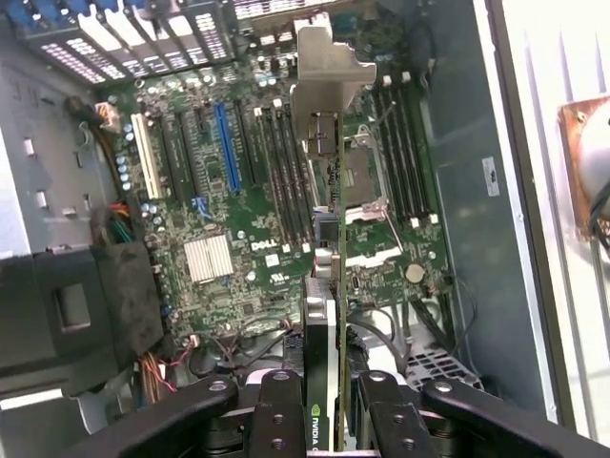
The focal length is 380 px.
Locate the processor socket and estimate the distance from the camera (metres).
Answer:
(368,180), 0.396 metres

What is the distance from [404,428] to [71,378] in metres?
0.26

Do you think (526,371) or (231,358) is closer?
(526,371)

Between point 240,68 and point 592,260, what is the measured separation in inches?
18.00

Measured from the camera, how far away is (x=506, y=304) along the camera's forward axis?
0.966 ft

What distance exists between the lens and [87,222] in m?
0.32

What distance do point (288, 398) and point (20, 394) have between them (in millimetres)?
256

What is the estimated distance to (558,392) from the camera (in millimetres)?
259

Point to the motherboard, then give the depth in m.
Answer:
(218,190), 0.392 m

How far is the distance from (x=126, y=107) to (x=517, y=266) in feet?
1.27

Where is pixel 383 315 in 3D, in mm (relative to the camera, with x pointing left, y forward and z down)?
(-88, 415, 91)

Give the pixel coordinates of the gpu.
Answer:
[326,286]

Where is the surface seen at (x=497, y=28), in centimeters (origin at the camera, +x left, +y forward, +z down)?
(-12.8, 24.7, -13.6)

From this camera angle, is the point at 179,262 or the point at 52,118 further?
the point at 179,262

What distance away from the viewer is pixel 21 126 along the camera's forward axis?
26.4 centimetres

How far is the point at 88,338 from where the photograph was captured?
0.27 m

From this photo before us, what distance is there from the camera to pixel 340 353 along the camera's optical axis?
5.13 inches

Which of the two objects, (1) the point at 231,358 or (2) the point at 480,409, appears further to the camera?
(1) the point at 231,358

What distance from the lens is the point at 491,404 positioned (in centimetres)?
9.1

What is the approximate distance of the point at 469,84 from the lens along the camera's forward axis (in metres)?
0.28
